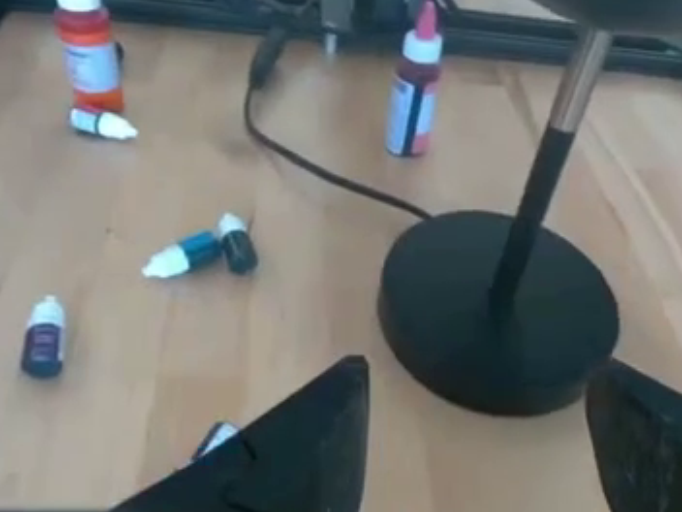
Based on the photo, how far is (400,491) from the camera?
12.12 inches

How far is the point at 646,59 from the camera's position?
678mm

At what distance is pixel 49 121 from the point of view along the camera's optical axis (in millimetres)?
508

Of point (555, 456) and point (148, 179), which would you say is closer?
point (555, 456)

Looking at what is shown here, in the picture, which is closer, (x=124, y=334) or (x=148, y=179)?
(x=124, y=334)

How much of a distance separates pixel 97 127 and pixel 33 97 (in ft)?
0.246

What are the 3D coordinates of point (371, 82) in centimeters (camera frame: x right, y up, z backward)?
(3.0, 16.1, -60.1)

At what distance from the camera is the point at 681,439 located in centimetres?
6.8

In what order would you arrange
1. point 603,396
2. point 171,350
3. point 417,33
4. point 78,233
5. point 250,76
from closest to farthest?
point 603,396 → point 171,350 → point 78,233 → point 417,33 → point 250,76

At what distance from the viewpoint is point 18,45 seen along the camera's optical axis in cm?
58.4

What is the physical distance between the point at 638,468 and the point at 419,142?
450mm

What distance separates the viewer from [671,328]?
0.402m

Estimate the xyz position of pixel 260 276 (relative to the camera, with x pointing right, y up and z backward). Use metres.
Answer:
(-0.049, -0.013, -0.408)

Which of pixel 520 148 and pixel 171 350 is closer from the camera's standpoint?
pixel 171 350

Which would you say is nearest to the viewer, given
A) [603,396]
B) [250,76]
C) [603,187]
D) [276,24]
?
[603,396]

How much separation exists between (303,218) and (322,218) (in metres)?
0.013

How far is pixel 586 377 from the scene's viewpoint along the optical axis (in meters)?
0.339

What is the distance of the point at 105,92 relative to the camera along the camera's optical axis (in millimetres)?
501

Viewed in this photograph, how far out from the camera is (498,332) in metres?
0.355

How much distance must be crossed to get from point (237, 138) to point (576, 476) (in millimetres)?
351

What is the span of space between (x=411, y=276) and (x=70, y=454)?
0.201 metres

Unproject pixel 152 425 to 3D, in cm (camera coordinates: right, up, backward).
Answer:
(-9.3, -8.5, -32.7)

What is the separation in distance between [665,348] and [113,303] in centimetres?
34.3
